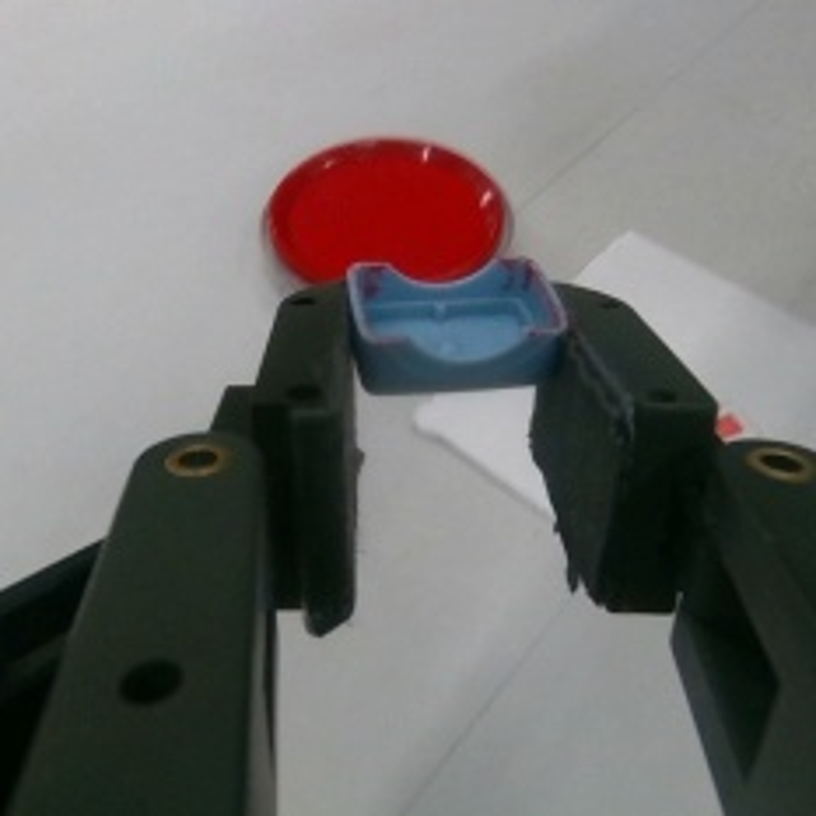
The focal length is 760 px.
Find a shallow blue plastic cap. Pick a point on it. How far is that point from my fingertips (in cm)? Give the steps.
Where the fingertips would meet: at (429, 387), depth ≈ 10.8 cm
Shallow blue plastic cap: at (464, 334), depth ≈ 8.5 cm
Forward = object depth - fingertip depth = 8.5 - 10.8 = -2.3 cm
Right of the fingertips ≈ 0.3 cm
Down from the fingertips ≈ -0.5 cm
Total distance = √(forward² + right² + down²) = √((-2.3)² + 0.3² + (-0.5)²) = 2.4 cm
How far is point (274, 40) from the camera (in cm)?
33.2
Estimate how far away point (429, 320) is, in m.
0.09
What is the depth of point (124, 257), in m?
0.25
